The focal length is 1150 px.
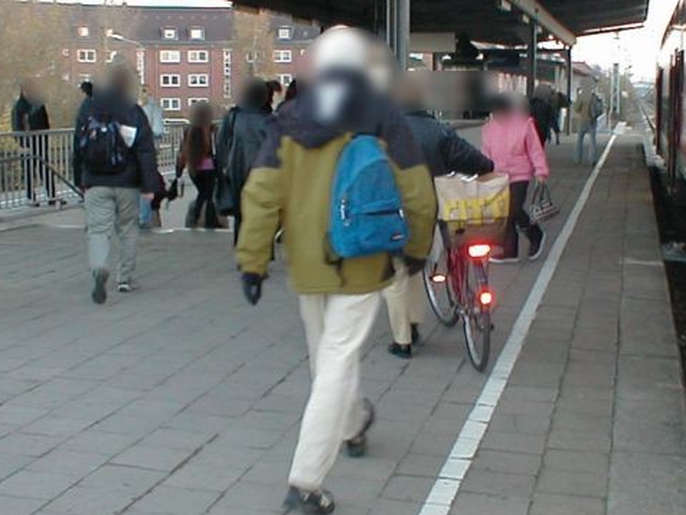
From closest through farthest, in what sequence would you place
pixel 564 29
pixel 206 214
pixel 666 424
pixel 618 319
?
pixel 666 424 → pixel 618 319 → pixel 206 214 → pixel 564 29

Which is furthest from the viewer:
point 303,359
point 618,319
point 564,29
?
point 564,29

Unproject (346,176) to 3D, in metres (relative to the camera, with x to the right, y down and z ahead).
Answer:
(0.01, -0.31, 4.41)

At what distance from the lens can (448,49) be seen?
105 feet

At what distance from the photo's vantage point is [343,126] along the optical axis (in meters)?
4.45

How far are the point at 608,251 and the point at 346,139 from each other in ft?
28.5

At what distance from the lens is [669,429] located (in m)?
5.98

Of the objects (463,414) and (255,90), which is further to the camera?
(255,90)

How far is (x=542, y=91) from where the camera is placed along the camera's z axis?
74.1 feet

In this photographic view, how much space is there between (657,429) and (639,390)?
2.63 ft

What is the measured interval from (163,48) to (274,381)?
48.7 ft

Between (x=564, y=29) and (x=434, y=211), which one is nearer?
(x=434, y=211)

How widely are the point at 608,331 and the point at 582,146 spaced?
20.9m

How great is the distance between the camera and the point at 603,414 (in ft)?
20.6

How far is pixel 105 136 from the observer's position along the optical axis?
29.3 ft

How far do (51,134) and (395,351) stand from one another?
912 centimetres

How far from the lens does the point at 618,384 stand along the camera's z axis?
6918 millimetres

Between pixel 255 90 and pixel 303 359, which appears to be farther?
pixel 255 90

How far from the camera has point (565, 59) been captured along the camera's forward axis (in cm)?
4403

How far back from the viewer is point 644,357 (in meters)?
7.61

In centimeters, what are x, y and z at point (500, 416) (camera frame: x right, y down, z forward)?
(85, 85, 623)

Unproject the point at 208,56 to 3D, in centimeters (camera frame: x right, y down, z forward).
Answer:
(-213, -317, 1816)

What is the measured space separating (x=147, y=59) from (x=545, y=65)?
23783 millimetres
